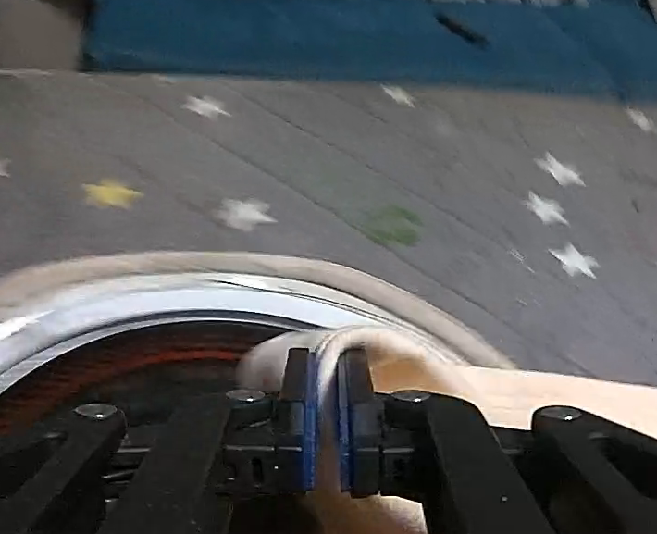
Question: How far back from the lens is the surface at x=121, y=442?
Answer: Close to 9.6 cm.

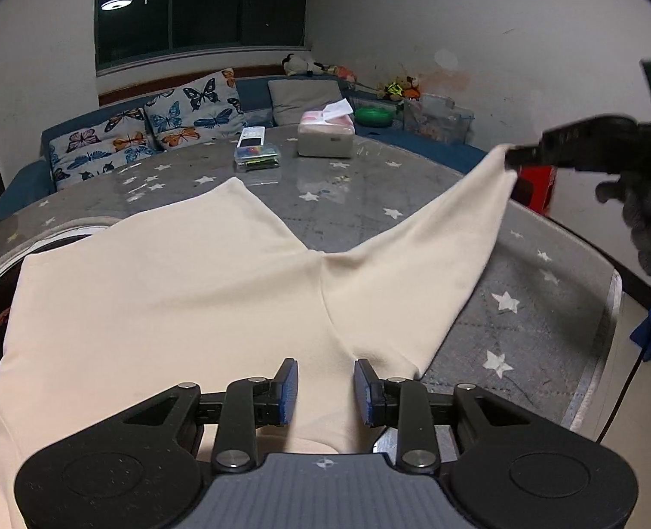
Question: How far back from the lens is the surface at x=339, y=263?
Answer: Close to 24.2 cm.

